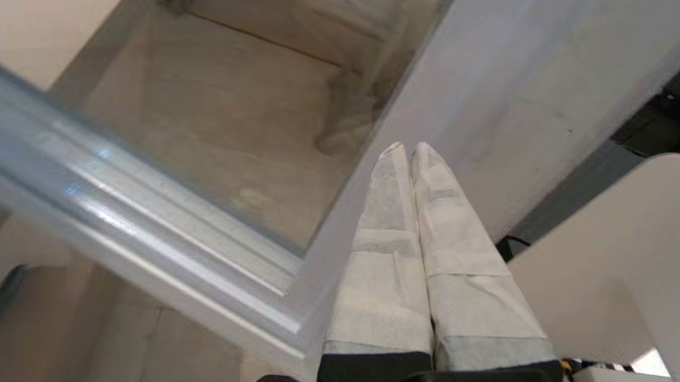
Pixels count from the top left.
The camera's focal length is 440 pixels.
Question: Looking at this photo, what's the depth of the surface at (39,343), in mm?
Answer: Its depth is about 712 mm.

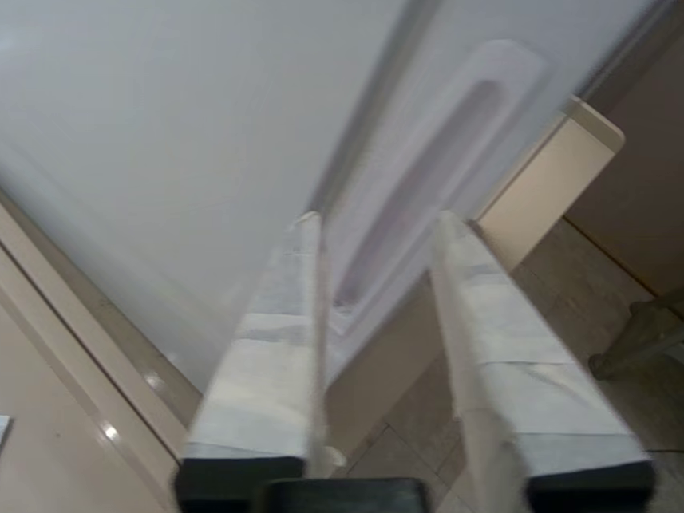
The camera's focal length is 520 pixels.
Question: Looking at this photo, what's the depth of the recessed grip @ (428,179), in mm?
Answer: Its depth is about 170 mm.

